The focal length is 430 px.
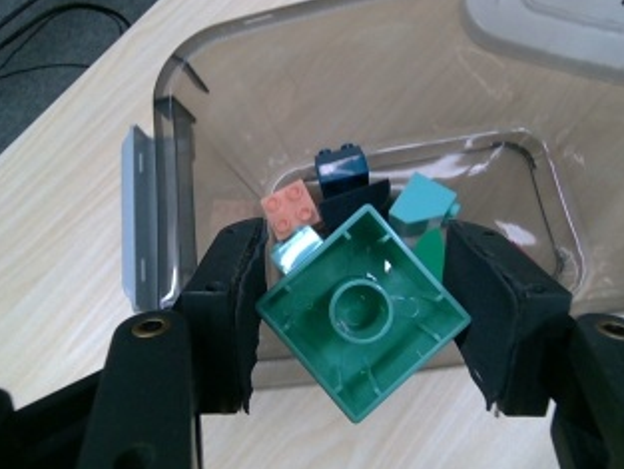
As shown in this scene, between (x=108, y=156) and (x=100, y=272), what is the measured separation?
96 millimetres

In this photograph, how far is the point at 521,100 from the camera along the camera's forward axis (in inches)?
12.05

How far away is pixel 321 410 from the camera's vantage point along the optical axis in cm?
27.1

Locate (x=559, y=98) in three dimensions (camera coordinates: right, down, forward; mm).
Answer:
(175, -96, 302)

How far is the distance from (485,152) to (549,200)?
0.052 m

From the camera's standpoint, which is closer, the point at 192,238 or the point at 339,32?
the point at 192,238

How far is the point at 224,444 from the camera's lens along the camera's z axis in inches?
10.82

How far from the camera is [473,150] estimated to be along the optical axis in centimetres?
29.9

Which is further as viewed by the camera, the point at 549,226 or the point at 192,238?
the point at 549,226

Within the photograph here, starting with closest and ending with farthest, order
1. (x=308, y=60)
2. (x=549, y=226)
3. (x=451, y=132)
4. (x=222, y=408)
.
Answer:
1. (x=222, y=408)
2. (x=308, y=60)
3. (x=549, y=226)
4. (x=451, y=132)

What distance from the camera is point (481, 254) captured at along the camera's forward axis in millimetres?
88

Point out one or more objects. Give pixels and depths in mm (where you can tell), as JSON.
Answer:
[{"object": "green brick", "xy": [363, 314], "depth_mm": 95}, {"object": "clear smoky plastic bin", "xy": [224, 104]}]

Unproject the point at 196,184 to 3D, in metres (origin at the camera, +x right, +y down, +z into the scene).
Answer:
(-0.055, -0.024, 0.207)

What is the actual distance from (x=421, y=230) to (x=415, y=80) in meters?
0.127

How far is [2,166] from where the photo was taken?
0.367m

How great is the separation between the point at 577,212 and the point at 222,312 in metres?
0.279

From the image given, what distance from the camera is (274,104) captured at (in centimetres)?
27.2

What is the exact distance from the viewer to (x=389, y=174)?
0.996 feet
